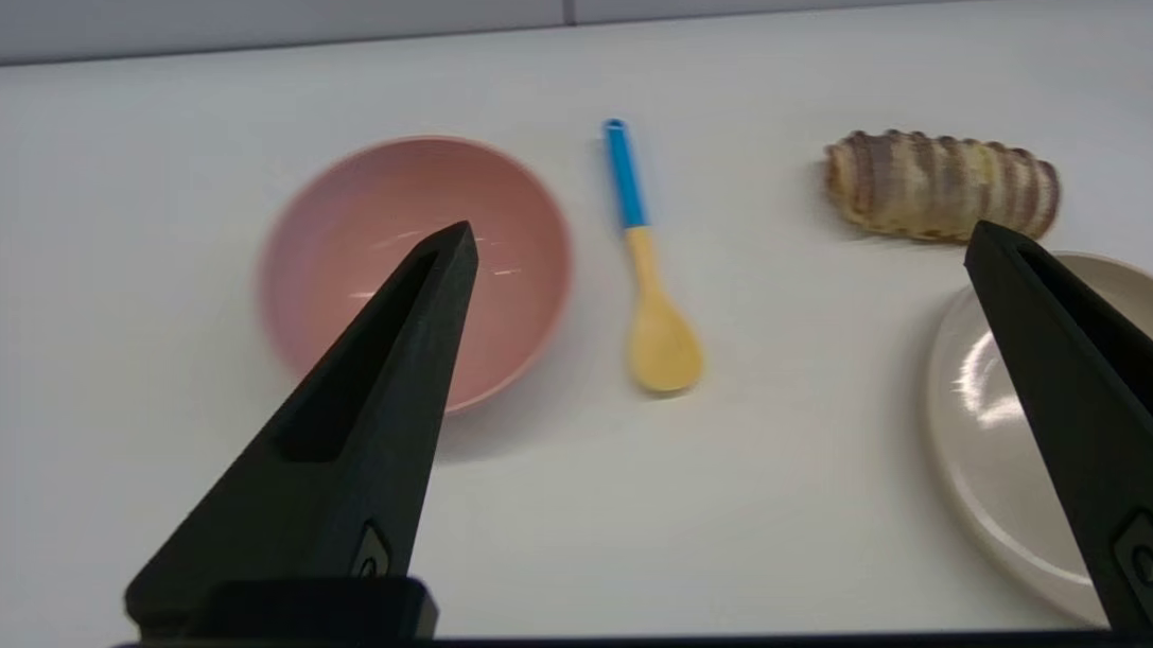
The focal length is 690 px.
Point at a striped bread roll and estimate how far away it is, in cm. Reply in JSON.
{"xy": [916, 185], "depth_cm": 42.8}
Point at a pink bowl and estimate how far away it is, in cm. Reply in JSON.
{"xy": [421, 182], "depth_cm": 38.2}
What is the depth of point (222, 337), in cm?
38.5
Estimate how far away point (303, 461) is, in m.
0.076
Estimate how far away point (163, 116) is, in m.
0.446
